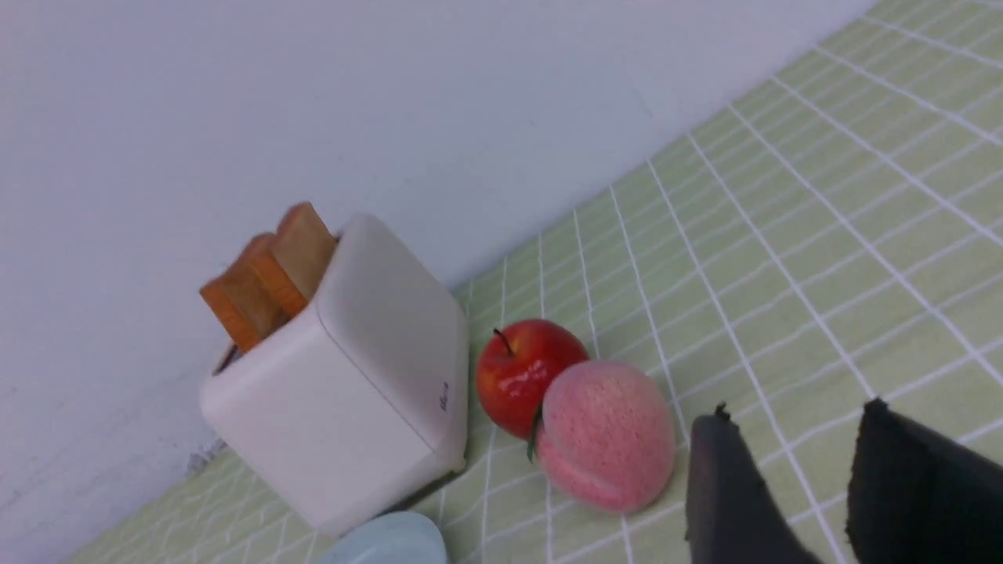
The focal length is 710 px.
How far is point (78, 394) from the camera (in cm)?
96.1
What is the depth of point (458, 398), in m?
0.55
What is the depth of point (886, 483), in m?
0.10
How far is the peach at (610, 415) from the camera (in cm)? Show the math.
Physical size ≈ 7.7 cm
Opposite edges: (594, 508), (620, 363)
Size in pixels = √((620 − 594)² + (508 − 363)²) = 147 px
Distance = focal length × physical size / size in pixels = 710 × 7.7 / 147 = 37.2 cm
